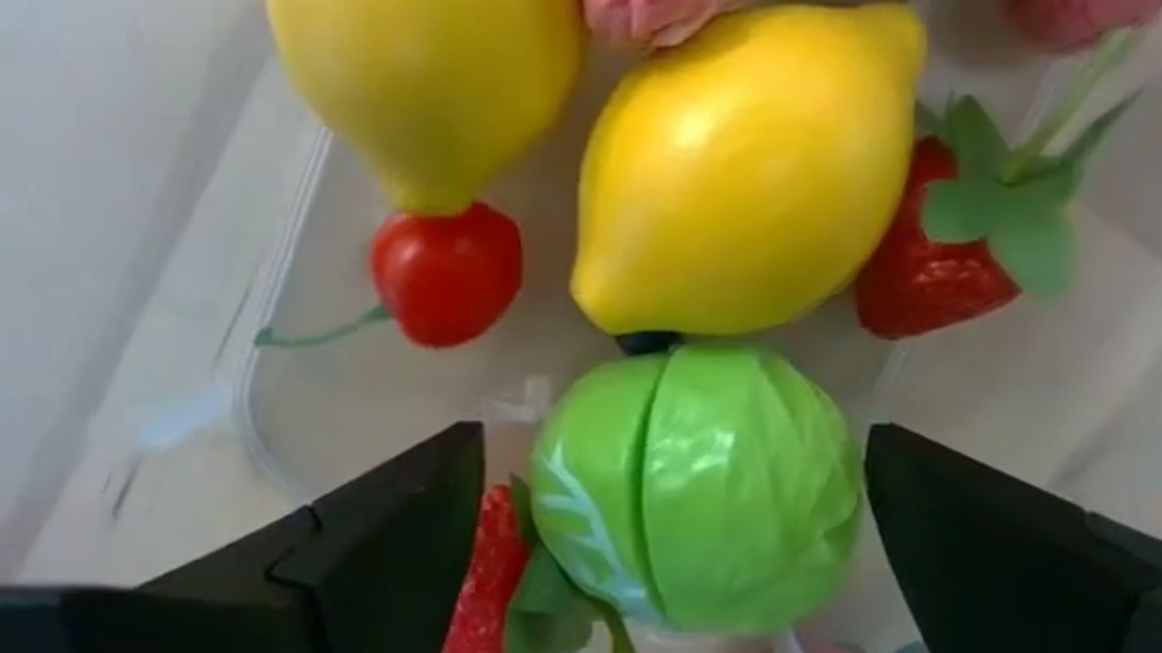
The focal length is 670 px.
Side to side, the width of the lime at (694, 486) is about 5.2 cm.
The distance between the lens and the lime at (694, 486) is 9.4 cm.
